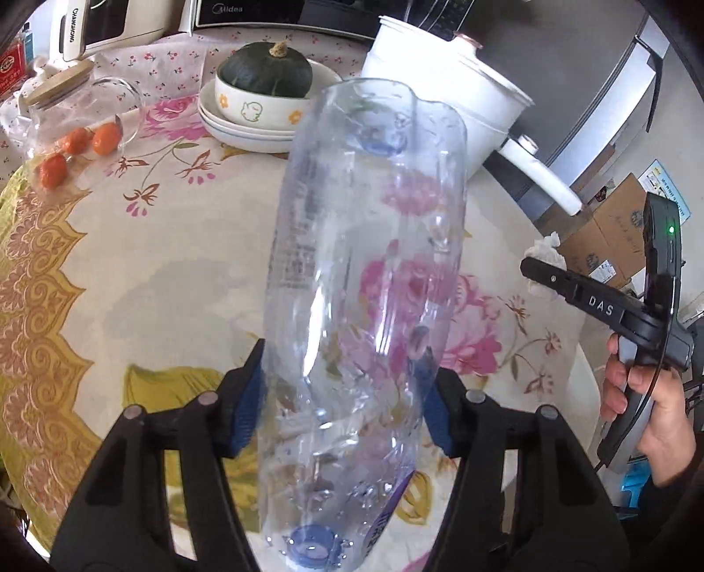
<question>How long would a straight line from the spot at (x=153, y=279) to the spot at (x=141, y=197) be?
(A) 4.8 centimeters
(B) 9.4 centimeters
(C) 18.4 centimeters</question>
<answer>B</answer>
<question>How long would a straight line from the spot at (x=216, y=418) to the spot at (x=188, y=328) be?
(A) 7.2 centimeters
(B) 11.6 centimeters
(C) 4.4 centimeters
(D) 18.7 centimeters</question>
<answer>B</answer>
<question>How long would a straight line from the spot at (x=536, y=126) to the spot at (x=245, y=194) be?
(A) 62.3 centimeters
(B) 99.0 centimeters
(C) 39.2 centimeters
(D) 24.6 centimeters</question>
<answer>A</answer>
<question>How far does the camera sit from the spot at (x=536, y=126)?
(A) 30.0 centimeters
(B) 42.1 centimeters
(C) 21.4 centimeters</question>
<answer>B</answer>
